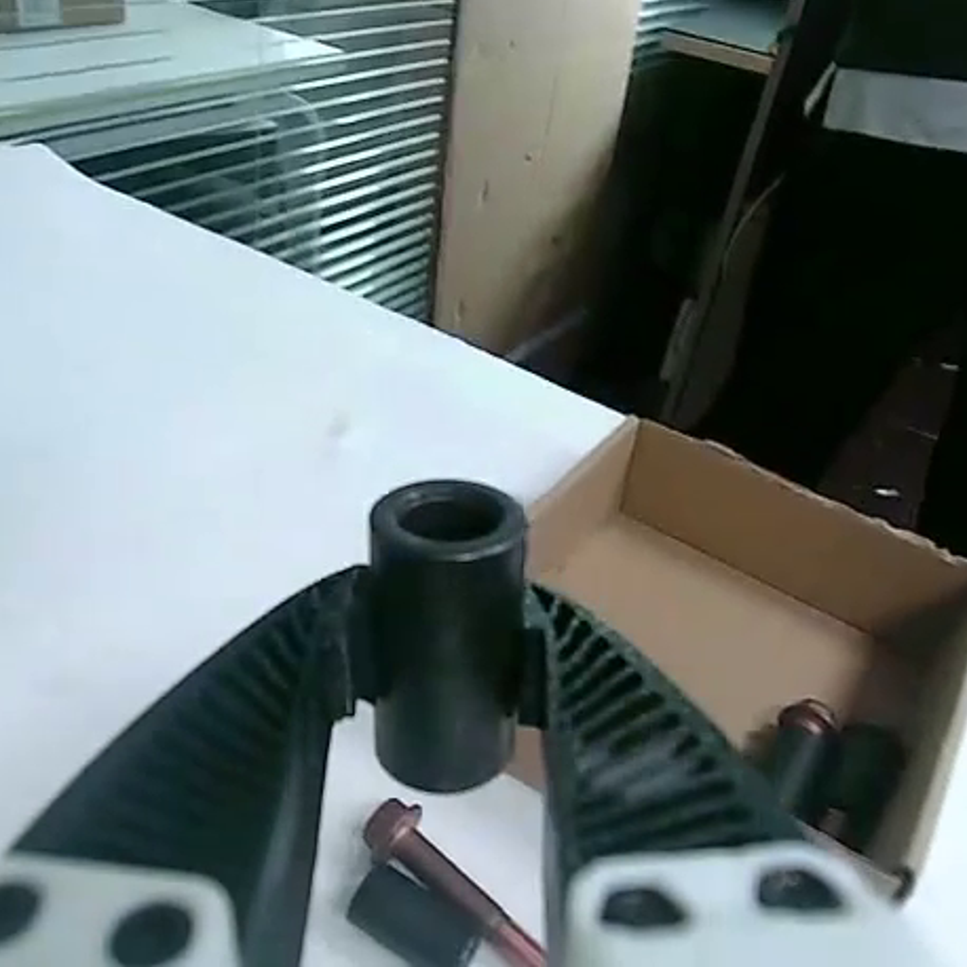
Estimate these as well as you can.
The overall length of the sleeve works out to 4 cm.
Relative to the camera, the sleeve sits at a depth of 12 cm.
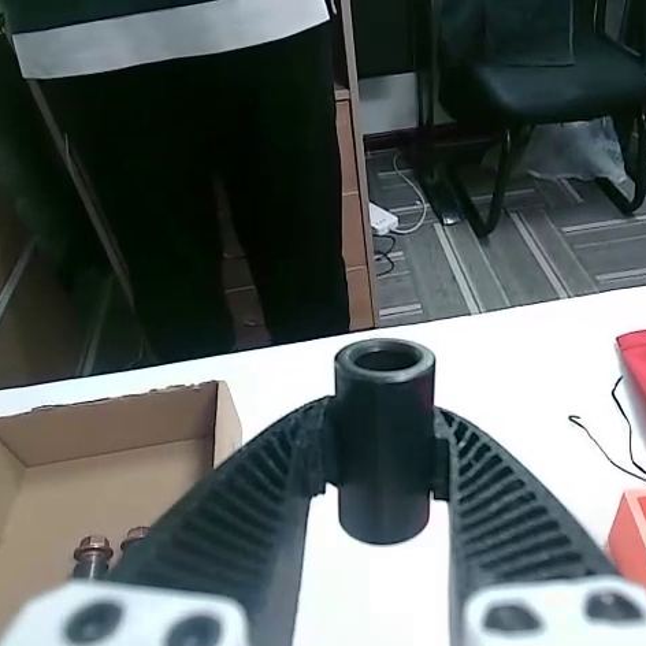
The overall length of the black sleeve works out to 5 cm.
Relative to the camera, the black sleeve sits at a depth of 13 cm.
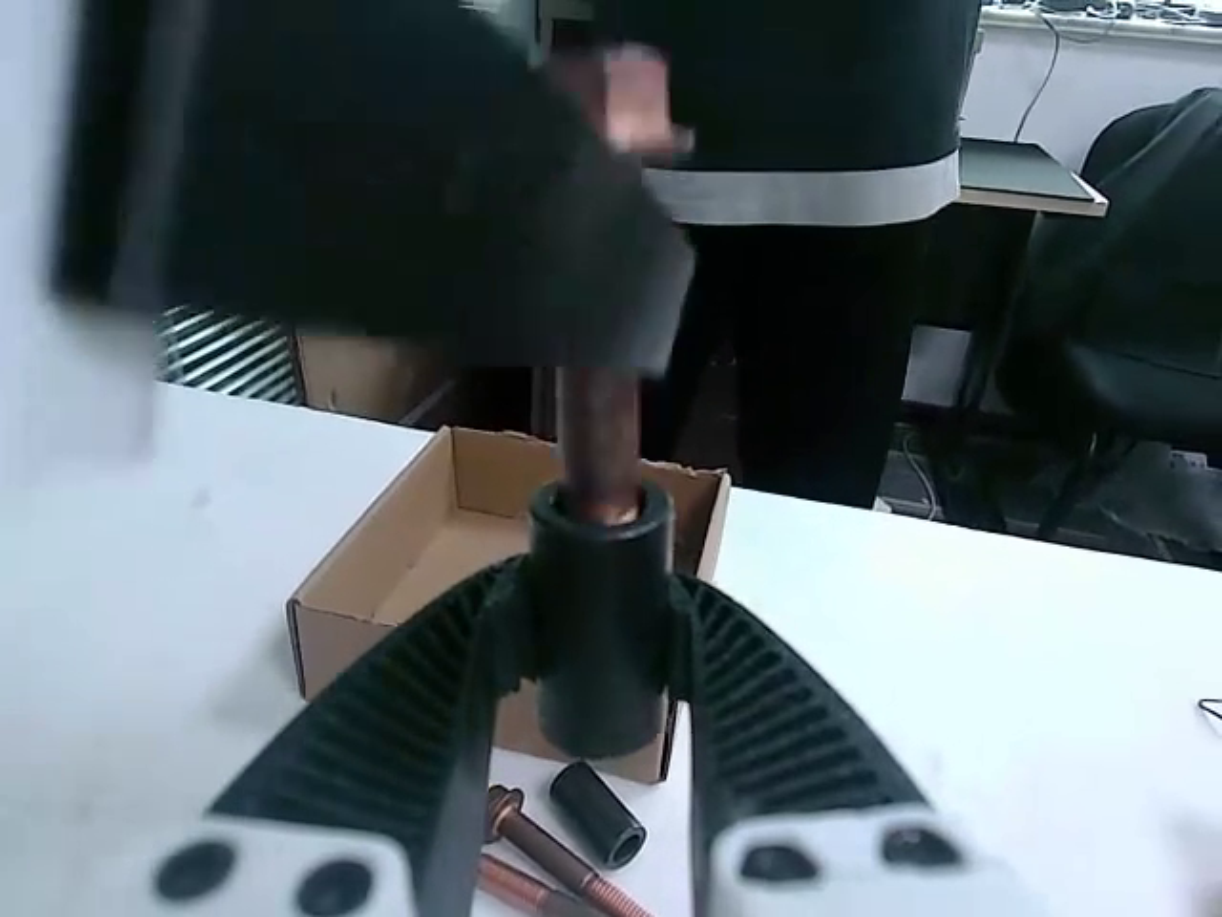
The overall length of the loose sleeve at pixel (x=598, y=814) works out to 4 cm.
Relative to the camera, the loose sleeve at pixel (x=598, y=814) sits at a depth of 29 cm.
